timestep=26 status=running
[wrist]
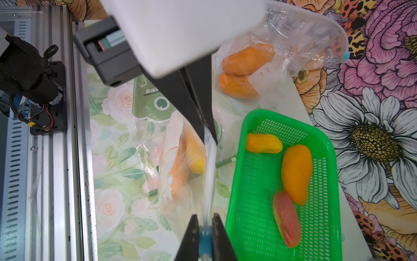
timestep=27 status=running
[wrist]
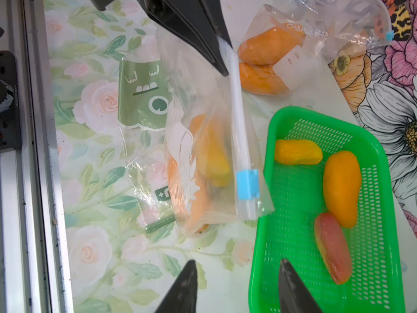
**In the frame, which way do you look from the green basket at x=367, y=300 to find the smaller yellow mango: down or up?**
Up.

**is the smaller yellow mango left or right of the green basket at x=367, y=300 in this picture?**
Left.

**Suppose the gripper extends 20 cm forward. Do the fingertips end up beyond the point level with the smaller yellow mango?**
No.

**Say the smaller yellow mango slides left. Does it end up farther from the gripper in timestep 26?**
No.

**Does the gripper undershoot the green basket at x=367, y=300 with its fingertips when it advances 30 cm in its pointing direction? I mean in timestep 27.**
No.

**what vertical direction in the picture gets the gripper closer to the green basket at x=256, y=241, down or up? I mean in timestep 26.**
Down.

